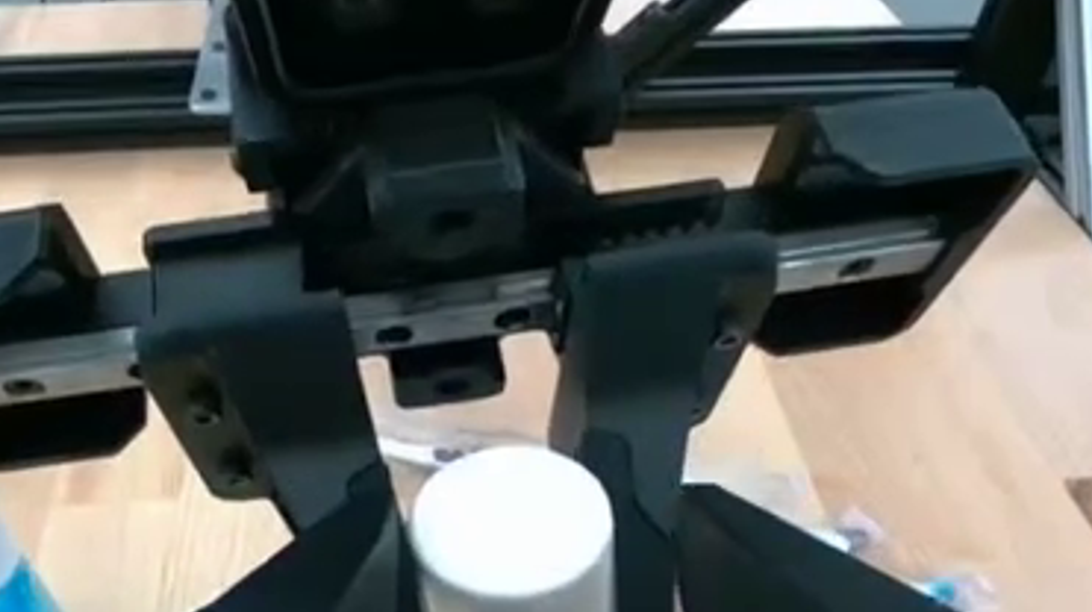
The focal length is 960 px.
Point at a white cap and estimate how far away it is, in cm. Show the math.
Position in the image: (510, 519)
Edges: (423, 578), (611, 572)
Apparent span = sqrt((611 - 423)**2 + (578 - 572)**2) = 188 px
Physical span ~ 2.0 cm
Distance from the camera = focal length * physical span / apparent span = 960 * 2.0 / 188 = 10.2 cm
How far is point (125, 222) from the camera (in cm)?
46.2
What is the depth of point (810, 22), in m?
0.60
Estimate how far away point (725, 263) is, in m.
0.13
